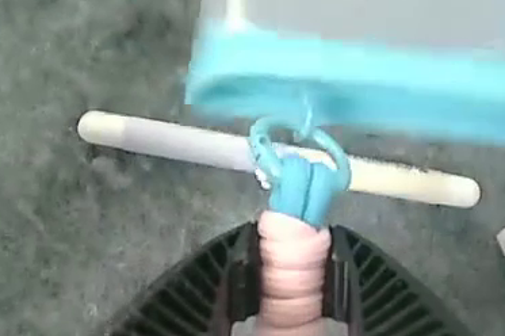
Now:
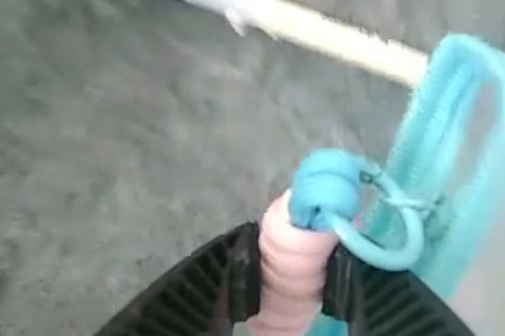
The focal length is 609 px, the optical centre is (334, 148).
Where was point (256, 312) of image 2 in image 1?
on the gripper
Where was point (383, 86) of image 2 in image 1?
[423, 215]
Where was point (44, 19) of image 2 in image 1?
[56, 197]
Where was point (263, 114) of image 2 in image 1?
hidden
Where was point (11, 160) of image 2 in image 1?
out of view
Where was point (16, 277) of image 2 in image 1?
out of view
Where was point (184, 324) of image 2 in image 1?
on the gripper
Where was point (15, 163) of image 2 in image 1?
out of view
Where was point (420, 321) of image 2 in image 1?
on the gripper
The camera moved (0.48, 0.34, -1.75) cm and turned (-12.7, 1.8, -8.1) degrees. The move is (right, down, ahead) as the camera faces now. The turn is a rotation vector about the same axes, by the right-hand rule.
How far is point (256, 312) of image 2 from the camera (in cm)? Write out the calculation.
Match in image 1: it moves with the camera, so can't triangulate
Estimated depth ≈ 12.6 cm
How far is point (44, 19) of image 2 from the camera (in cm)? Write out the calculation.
Match in image 1: (56, 197)
Lens distortion: small
Without the rotation = (56, 197) rotated by (12.7, -1.8, 8.1) degrees = (34, 19)
Shift in x = 34 − 44 = -10 px
Pixels from centre = 34 − 334 = -300 px
Depth = (focal length × move right − pixels from centre × move ahead) ÷ shift = (609 × 0.48 − (-300) × (-1.75)) ÷ (-10) = (292.32 − 525) ÷ (-10) = -232.68 ÷ (-10) = 23.3 cm
